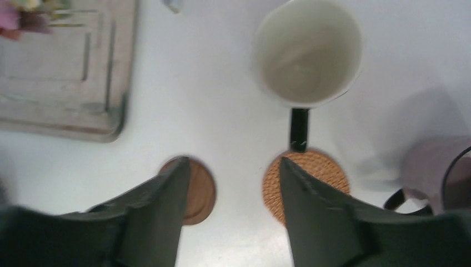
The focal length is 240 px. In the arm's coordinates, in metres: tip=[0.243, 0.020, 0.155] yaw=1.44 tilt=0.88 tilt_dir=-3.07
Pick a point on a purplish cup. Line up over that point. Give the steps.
Purplish cup: at (436, 169)
Where the gripper would land: (265, 143)
Offset right in the picture ≈ 0.146 m
Offset up in the picture ≈ -0.013 m
Picture right, in the arm's axes = (cos(yaw), sin(yaw)) = (cos(1.44), sin(1.44)) = (0.130, 0.991)
Picture up, in the arm's axes = (-sin(yaw), cos(yaw)) = (-0.991, 0.130)
Move = offset right × picture right + offset up × picture up = 0.146 × (0.130, 0.991) + (-0.013) × (-0.991, 0.130) = (0.032, 0.143) m
Target = tip + move = (0.243, 0.020) + (0.032, 0.143) = (0.275, 0.163) m
Distance to move = √(0.032² + 0.143²) = 0.147 m
Lined up already (within 0.02 m)? 0.147 ≥ 0.02, so no
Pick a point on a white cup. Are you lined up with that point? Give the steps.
White cup: at (308, 53)
Where the gripper would land: (265, 143)
Offset right in the picture ≈ 0.051 m
Offset up in the picture ≈ 0.105 m
Picture right, in the arm's axes = (cos(yaw), sin(yaw)) = (cos(1.44), sin(1.44)) = (0.130, 0.991)
Picture up, in the arm's axes = (-sin(yaw), cos(yaw)) = (-0.991, 0.130)
Move = offset right × picture right + offset up × picture up = 0.051 × (0.130, 0.991) + 0.105 × (-0.991, 0.130) = (-0.097, 0.064) m
Target = tip + move = (0.243, 0.020) + (-0.097, 0.064) = (0.146, 0.084) m
Distance to move = √((-0.097)² + 0.064²) = 0.116 m
Lined up (within 0.02 m)? 0.116 ≥ 0.02, so no
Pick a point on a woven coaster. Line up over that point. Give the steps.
Woven coaster: at (327, 172)
Where the gripper would land: (265, 143)
Offset right in the picture ≈ 0.073 m
Offset up in the picture ≈ -0.032 m
Picture right, in the arm's axes = (cos(yaw), sin(yaw)) = (cos(1.44), sin(1.44)) = (0.130, 0.991)
Picture up, in the arm's axes = (-sin(yaw), cos(yaw)) = (-0.991, 0.130)
Move = offset right × picture right + offset up × picture up = 0.073 × (0.130, 0.991) + (-0.032) × (-0.991, 0.130) = (0.041, 0.068) m
Target = tip + move = (0.243, 0.020) + (0.041, 0.068) = (0.284, 0.088) m
Distance to move = √(0.041² + 0.068²) = 0.079 m
Lined up already (within 0.02 m)? 0.079 ≥ 0.02, so no
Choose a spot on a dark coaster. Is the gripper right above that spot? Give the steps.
Dark coaster: at (201, 192)
Where the gripper would land: (265, 143)
Offset right in the picture ≈ -0.082 m
Offset up in the picture ≈ -0.064 m
Picture right, in the arm's axes = (cos(yaw), sin(yaw)) = (cos(1.44), sin(1.44)) = (0.130, 0.991)
Picture up, in the arm's axes = (-sin(yaw), cos(yaw)) = (-0.991, 0.130)
Move = offset right × picture right + offset up × picture up = -0.082 × (0.130, 0.991) + (-0.064) × (-0.991, 0.130) = (0.053, -0.090) m
Target = tip + move = (0.243, 0.020) + (0.053, -0.090) = (0.296, -0.070) m
Distance to move = √(0.053² + (-0.090)²) = 0.104 m
Lined up (within 0.02 m)? 0.104 ≥ 0.02, so no
